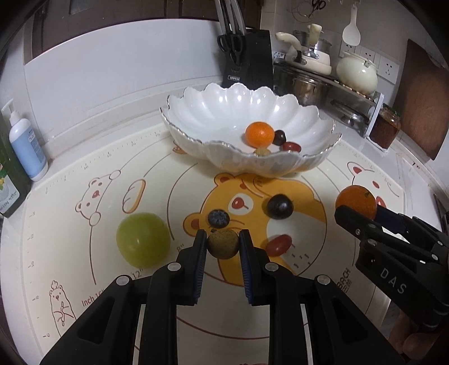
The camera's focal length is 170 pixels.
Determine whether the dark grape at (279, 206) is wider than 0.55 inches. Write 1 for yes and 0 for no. 1
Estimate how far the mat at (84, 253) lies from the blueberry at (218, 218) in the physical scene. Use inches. Straight line: 6.2 inches.
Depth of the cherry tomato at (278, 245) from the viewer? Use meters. Roughly 0.150 meters.
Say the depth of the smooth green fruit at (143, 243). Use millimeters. Maybe 116 millimeters.
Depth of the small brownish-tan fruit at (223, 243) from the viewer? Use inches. About 4.3 inches from the camera.
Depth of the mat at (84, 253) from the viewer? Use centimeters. About 13.6 centimeters.
